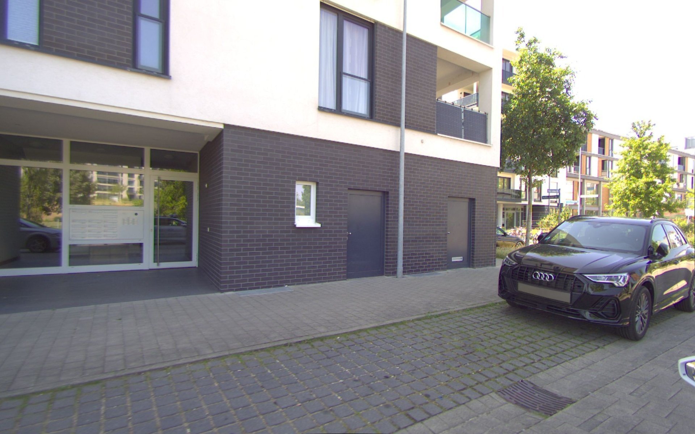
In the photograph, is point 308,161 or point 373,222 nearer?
point 308,161

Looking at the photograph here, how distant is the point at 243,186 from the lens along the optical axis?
6.73 meters

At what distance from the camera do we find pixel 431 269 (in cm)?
931

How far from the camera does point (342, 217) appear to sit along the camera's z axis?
313 inches

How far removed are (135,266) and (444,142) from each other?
28.0ft

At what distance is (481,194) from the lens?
424 inches

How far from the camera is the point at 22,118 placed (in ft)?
21.9

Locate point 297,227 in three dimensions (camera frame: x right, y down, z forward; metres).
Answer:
(-1.10, 0.15, 7.38)

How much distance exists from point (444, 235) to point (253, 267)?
5.42 m

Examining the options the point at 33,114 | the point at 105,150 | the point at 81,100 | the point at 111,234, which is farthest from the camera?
the point at 105,150

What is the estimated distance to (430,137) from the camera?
9.47 m

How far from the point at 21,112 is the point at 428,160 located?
8495 mm

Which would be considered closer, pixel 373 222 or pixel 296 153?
pixel 296 153

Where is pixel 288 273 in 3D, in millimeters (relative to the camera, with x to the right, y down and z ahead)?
(-1264, 1072, 7341)

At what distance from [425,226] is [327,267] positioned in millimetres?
3161

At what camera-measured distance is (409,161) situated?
912cm

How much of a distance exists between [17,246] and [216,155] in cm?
905

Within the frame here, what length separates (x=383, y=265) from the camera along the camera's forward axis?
28.6ft

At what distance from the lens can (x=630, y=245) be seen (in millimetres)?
6148

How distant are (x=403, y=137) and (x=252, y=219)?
4314 millimetres

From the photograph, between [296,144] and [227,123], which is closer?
[227,123]

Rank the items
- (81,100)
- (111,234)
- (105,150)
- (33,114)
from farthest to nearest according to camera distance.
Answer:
(105,150) → (111,234) → (33,114) → (81,100)

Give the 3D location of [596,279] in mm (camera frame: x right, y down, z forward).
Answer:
(3211, 744, 4638)
